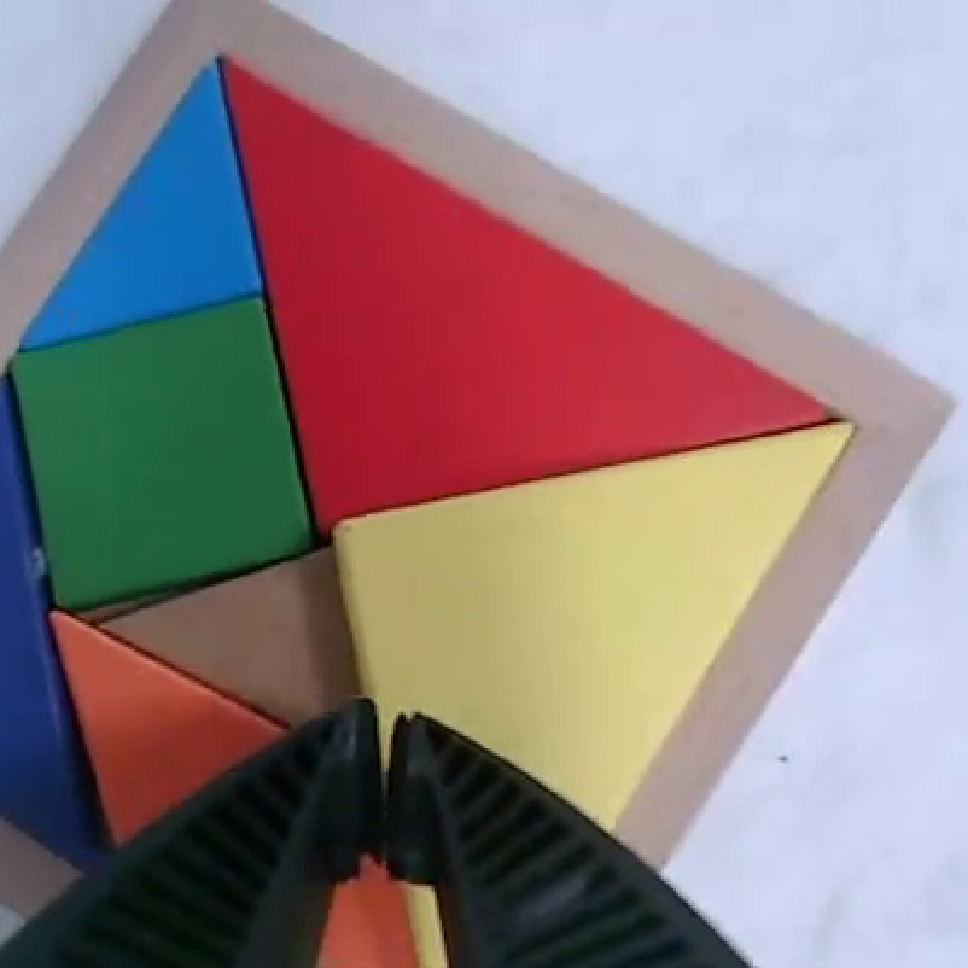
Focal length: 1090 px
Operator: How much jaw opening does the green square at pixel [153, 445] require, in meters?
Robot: 0.036 m
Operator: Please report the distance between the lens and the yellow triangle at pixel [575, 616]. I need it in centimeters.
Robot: 14.4 cm
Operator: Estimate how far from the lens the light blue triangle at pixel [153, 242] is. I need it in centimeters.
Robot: 15.3 cm
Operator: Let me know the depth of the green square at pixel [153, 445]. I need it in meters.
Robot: 0.151 m
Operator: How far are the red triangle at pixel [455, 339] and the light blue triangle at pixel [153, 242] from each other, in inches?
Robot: 1.8 in
